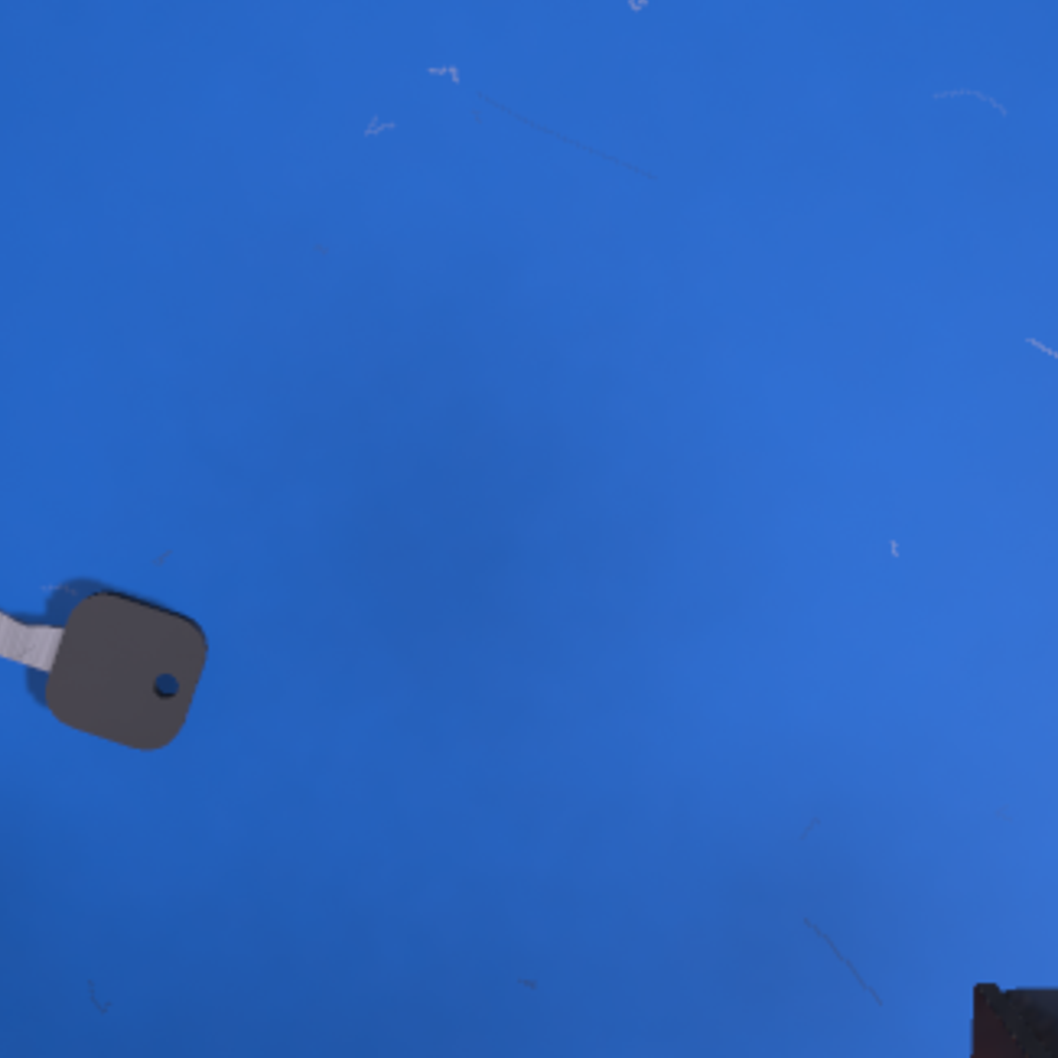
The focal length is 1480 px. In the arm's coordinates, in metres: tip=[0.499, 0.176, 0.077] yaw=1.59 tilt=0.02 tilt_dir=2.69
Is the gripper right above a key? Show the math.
Key: at (76, 655)
Where the gripper would land: (390, 691)
Error right in the picture ≈ -0.049 m
Error up in the picture ≈ 0.006 m
Picture right, in the arm's axes = (cos(yaw), sin(yaw)) = (cos(1.59), sin(1.59)) = (-0.019, 1.000)
Picture up, in the arm's axes = (-sin(yaw), cos(yaw)) = (-1.000, -0.019)
Move = error right * picture right + error up * picture up = -0.049 * (-0.019, 1.000) + 0.006 * (-1.000, -0.019) = (-0.005, -0.049) m
New position = tip + move = (0.499, 0.176) + (-0.005, -0.049) = (0.494, 0.127) m
Length of the move = sqrt((-0.005)^2 + (-0.049)^2) = 0.049 m
Lined up (within 0.02 m)? 0.049 >= 0.02, so no
